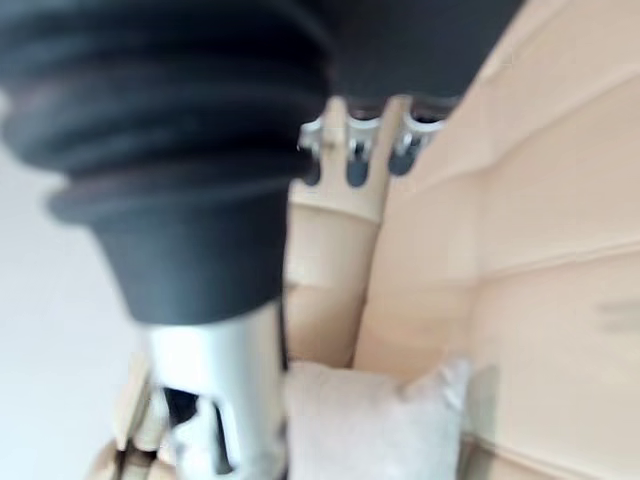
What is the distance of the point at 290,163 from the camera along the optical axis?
6.1 cm

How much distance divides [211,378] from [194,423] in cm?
1.5

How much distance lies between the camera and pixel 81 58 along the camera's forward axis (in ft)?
0.160

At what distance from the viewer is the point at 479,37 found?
77 millimetres

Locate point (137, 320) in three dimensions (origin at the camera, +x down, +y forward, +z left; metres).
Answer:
(0.015, 0.068, 0.039)

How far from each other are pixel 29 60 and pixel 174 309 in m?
0.050

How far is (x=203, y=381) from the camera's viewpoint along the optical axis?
63 millimetres

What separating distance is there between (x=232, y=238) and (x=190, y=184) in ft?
0.041

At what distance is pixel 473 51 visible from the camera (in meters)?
0.080

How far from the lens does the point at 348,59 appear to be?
7.9cm

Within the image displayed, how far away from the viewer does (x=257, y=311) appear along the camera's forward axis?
0.200 ft

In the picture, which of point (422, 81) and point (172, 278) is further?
point (422, 81)

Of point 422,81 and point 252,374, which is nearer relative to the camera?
point 252,374

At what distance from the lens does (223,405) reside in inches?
2.51

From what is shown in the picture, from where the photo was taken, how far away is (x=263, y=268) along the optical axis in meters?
0.063

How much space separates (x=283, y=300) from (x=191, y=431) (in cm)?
3.7

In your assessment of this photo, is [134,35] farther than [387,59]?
No

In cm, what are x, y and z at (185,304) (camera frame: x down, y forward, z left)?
(1.1, 6.2, 2.6)

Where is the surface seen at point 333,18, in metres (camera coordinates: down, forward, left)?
(-0.054, 0.070, -0.005)
